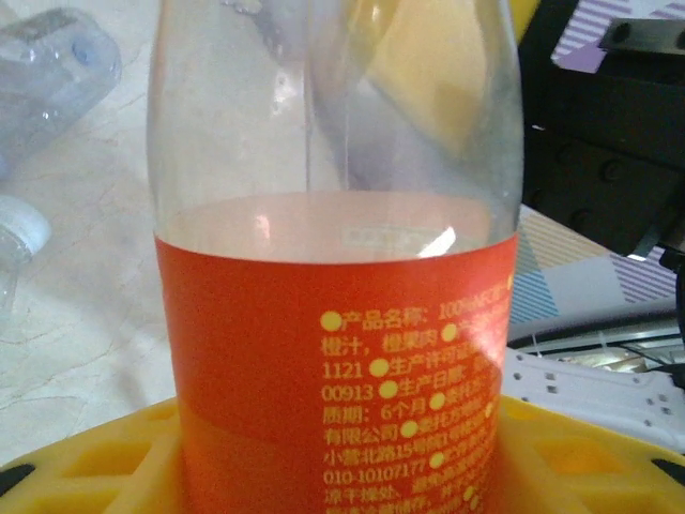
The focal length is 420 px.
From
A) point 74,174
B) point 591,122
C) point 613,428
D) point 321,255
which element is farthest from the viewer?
point 613,428

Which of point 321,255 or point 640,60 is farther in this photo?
point 640,60

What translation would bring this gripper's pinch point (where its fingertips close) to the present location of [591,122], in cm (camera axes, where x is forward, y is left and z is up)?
(2.9, -7.4, 7.5)

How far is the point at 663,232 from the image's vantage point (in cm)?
10.9

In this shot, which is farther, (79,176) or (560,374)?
(560,374)

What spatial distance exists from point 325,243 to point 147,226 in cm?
29.1

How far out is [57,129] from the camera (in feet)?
0.888

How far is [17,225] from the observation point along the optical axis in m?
0.201

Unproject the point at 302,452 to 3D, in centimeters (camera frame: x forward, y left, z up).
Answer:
(5.1, 0.4, -2.4)

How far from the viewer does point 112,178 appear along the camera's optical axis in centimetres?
29.4

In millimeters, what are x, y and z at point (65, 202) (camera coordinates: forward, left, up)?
(263, 171, 35)

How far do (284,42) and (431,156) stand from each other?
0.073 feet

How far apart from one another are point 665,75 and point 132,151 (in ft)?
1.028

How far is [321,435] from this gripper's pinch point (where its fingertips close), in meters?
0.044

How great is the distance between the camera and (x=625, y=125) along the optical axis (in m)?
0.113

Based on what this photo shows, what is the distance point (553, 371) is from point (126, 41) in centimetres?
43.3

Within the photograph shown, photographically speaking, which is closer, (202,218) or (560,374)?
(202,218)

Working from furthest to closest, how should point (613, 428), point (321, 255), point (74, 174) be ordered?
point (613, 428), point (74, 174), point (321, 255)

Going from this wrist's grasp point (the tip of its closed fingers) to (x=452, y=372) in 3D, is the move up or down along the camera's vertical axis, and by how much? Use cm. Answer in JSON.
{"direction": "up", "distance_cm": 2.1}

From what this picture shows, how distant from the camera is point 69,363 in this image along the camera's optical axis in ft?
0.794

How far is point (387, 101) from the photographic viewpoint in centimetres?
4.9

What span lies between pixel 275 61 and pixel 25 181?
26.7cm

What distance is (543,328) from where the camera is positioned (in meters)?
0.649

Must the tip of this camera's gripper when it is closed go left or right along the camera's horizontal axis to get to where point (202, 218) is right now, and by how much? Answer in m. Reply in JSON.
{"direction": "left", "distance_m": 0.018}

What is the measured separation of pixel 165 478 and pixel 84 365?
22.4cm

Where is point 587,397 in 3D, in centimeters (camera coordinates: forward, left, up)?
(32.9, -19.8, -11.0)

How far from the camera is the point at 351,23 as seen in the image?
48 mm
